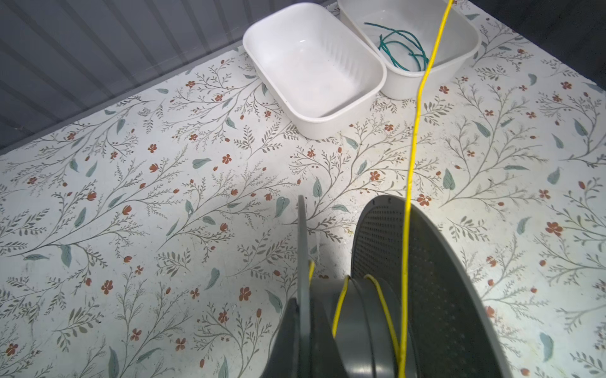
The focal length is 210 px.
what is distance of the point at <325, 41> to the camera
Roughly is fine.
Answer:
It's about 41 centimeters away.
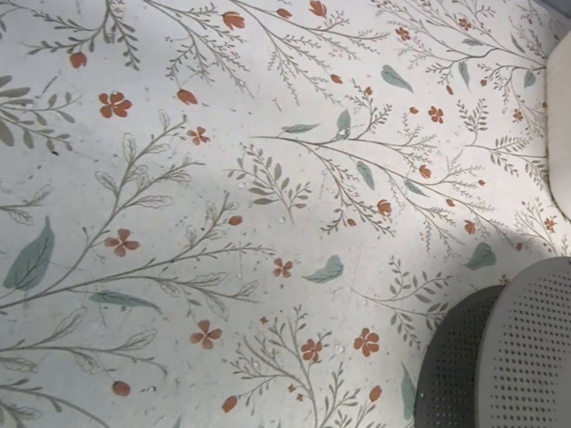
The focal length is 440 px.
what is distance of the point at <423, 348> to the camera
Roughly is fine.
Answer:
It's about 28 centimeters away.
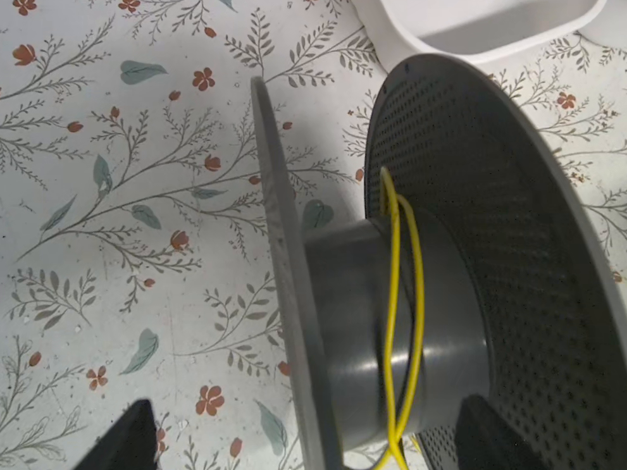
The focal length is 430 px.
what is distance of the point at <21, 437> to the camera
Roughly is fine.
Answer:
It's about 26 centimeters away.
